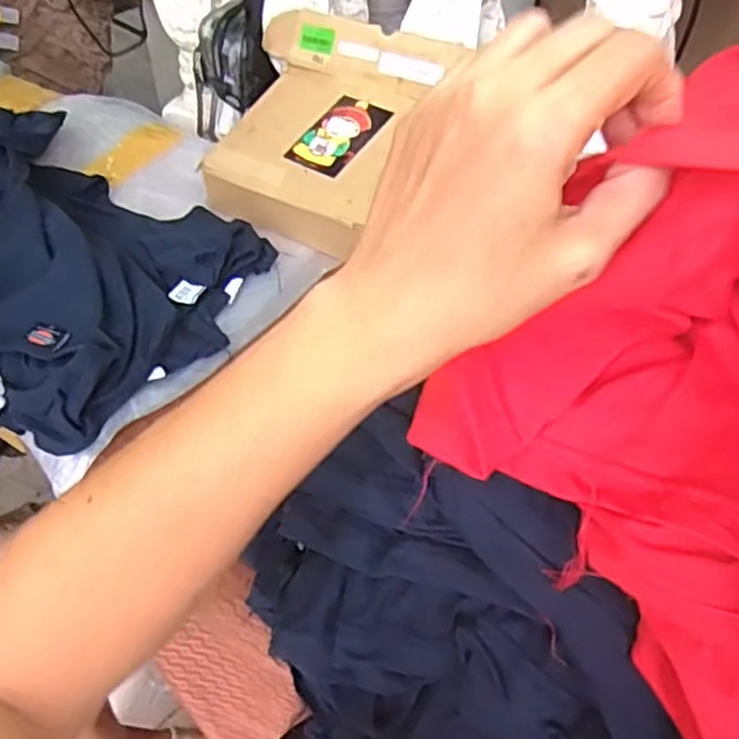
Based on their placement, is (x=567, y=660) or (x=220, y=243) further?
(x=220, y=243)

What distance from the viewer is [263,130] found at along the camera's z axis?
2.984 ft

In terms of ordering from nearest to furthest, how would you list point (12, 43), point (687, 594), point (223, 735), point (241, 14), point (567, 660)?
1. point (687, 594)
2. point (567, 660)
3. point (223, 735)
4. point (241, 14)
5. point (12, 43)

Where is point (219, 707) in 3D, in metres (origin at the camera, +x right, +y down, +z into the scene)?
(-0.174, 0.387, 0.852)

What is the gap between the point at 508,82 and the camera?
0.240 meters

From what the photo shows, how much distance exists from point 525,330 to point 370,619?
0.186m

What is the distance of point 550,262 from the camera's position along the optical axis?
0.254 meters

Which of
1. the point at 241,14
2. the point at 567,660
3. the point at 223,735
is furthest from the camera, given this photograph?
the point at 241,14

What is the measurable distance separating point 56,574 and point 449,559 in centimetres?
21.2

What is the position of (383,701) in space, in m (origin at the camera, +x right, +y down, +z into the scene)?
(0.007, 0.193, 0.437)

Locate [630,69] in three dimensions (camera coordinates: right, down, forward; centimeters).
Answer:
(8.0, -9.3, 23.4)

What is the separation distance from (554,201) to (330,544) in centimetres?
27.2

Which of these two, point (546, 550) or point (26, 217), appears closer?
point (546, 550)

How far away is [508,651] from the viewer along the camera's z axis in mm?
381

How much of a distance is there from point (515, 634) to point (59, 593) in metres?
0.227

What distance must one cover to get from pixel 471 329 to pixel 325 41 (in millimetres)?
790

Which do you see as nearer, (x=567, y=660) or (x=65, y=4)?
(x=567, y=660)

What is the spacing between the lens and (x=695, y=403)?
342mm

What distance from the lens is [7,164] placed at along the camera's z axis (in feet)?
2.811

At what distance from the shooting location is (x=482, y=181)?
0.791 feet

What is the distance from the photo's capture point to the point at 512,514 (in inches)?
15.08

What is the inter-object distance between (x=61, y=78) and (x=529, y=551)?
1812 millimetres

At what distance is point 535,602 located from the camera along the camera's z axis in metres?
0.367
